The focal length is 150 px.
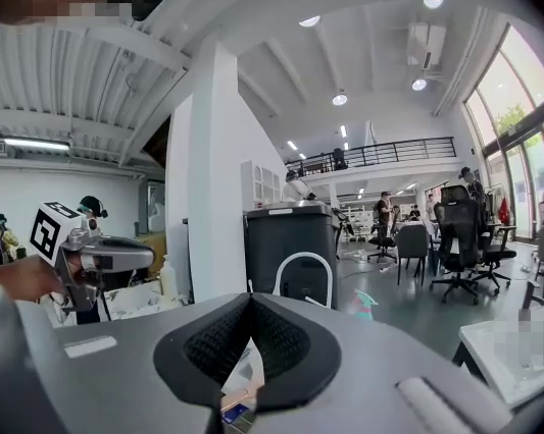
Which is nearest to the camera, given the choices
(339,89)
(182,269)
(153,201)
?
(182,269)

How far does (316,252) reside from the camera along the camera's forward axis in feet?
2.77

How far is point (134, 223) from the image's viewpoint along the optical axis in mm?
2837

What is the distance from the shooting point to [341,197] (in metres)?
6.11

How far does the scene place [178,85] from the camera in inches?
42.53

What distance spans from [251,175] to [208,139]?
1.56m

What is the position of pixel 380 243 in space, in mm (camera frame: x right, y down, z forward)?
(2358, 584, 3026)

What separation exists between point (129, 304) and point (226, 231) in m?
0.99

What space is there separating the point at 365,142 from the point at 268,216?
6.38 metres

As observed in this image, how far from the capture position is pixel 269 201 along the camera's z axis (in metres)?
2.68

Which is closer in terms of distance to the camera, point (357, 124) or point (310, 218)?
point (310, 218)

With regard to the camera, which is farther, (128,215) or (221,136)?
(128,215)

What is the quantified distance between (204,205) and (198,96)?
0.75m

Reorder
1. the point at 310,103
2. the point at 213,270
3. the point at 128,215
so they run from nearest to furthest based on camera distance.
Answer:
1. the point at 213,270
2. the point at 128,215
3. the point at 310,103

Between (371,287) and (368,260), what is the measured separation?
4.329ft

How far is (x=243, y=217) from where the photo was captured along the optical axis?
0.95 meters

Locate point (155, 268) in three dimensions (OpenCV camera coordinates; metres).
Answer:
(-1.220, 0.559, 1.322)

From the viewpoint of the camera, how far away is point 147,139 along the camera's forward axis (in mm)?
1816

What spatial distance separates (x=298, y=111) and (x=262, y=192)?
4712mm

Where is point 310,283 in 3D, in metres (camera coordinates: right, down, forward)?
(0.224, 0.378, 0.835)

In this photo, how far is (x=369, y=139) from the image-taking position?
5157 millimetres

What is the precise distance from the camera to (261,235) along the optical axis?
0.94 meters
